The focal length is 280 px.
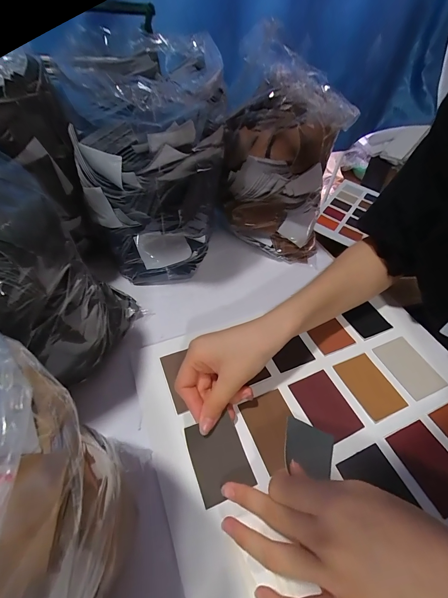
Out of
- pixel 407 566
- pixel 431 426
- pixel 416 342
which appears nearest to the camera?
pixel 407 566

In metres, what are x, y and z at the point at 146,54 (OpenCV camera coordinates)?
(-0.097, -0.306, 0.353)

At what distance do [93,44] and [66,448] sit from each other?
45.5cm

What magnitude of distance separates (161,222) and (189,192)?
56 millimetres

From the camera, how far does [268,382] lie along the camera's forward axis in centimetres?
30.7

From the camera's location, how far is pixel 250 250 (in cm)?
46.4

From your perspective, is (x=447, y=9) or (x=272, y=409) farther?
(x=447, y=9)

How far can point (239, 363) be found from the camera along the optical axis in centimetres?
25.9

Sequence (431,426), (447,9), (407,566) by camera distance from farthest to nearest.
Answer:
(447,9) → (431,426) → (407,566)

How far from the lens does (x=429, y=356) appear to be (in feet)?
1.110

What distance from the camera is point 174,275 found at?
39.8 centimetres

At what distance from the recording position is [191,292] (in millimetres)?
399

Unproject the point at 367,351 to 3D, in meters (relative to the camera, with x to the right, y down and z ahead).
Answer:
(0.174, 0.063, 0.340)

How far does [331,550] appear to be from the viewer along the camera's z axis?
173 mm

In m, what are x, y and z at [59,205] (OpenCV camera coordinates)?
(-0.190, -0.108, 0.326)

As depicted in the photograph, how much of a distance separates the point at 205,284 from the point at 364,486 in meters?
0.289

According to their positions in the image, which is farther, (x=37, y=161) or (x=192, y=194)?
(x=192, y=194)

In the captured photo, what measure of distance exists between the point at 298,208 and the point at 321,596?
1.301 ft

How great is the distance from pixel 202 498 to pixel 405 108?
2072mm

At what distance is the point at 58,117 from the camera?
0.965 feet

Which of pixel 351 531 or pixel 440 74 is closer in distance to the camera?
pixel 351 531

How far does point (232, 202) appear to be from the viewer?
0.411 meters

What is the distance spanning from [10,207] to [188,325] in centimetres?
22.2
